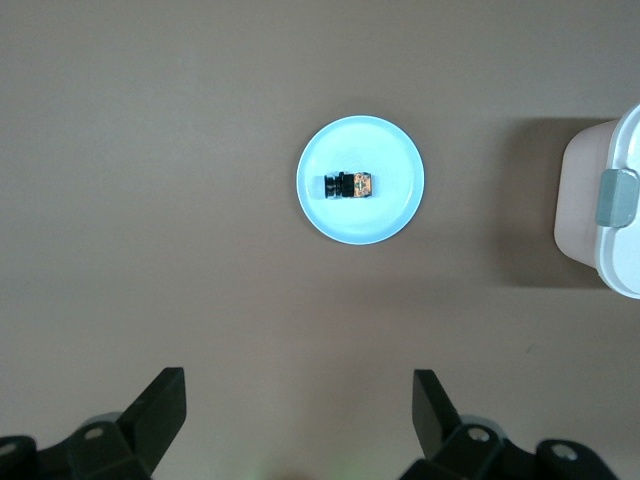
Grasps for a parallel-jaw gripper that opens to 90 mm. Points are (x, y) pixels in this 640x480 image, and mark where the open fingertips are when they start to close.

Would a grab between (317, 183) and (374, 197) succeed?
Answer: Yes

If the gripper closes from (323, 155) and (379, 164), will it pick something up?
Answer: No

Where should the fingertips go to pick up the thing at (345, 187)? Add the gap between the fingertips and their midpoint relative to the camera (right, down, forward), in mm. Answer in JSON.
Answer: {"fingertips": [[345, 165], [347, 203]], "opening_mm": 56, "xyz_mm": [35, -89, 576]}

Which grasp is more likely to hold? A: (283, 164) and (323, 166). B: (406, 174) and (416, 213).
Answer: A

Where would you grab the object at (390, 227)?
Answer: [[391, 194], [431, 194]]

